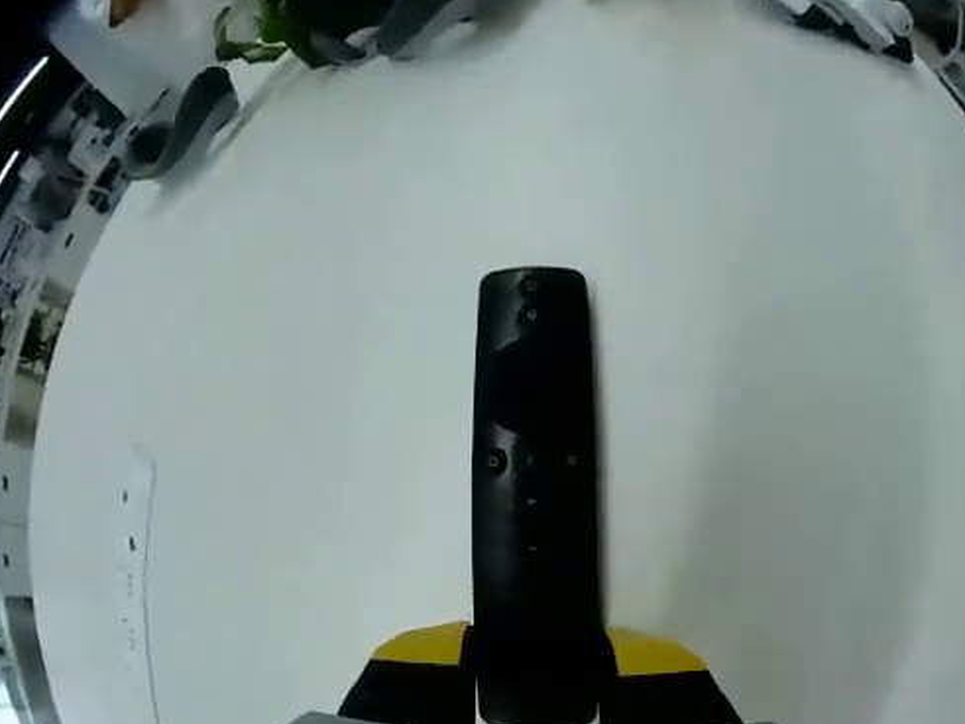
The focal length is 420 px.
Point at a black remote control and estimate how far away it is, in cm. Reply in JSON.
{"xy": [541, 644], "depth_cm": 10.1}
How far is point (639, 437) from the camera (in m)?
0.137
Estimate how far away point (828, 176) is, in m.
0.147
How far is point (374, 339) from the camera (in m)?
0.162
